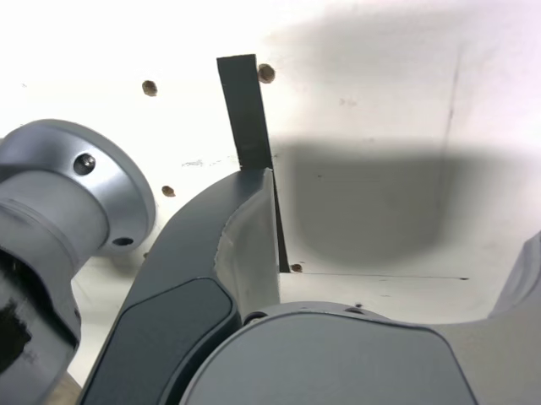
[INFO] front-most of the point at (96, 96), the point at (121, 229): The point at (96, 96).
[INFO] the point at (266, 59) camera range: 159 mm.
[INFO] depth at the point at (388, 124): 167 mm.
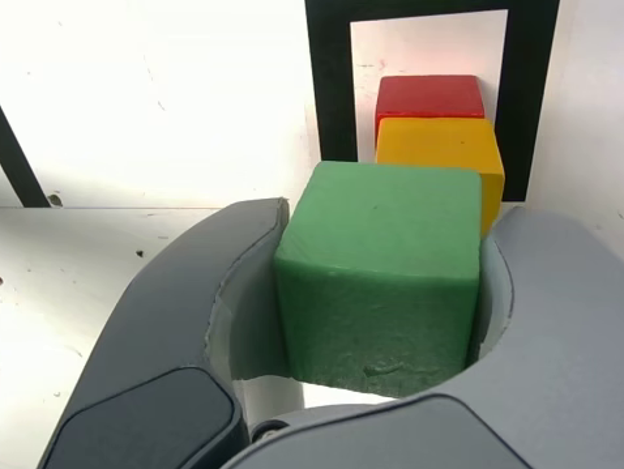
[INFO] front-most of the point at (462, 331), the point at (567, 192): The point at (462, 331).
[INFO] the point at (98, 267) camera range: 327 mm.
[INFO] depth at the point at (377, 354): 107 mm.
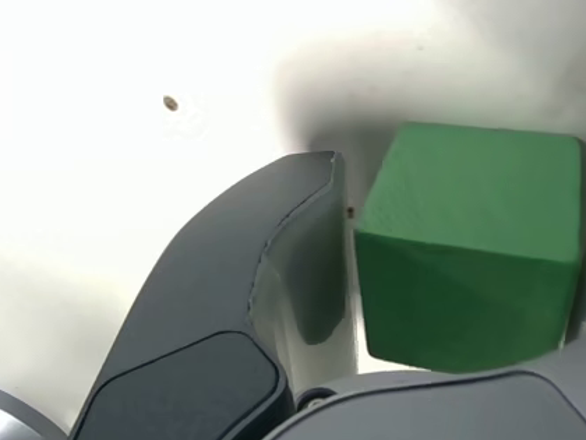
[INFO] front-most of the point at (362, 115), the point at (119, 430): The point at (119, 430).
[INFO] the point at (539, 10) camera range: 102 mm.
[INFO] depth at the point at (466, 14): 108 mm.
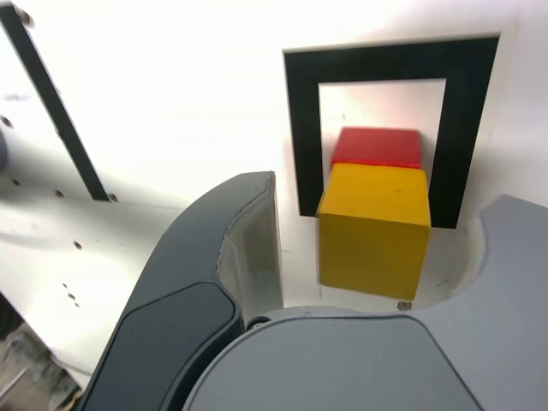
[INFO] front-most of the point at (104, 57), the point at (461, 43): The point at (461, 43).
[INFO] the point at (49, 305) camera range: 462 mm.
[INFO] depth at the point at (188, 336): 64 mm.
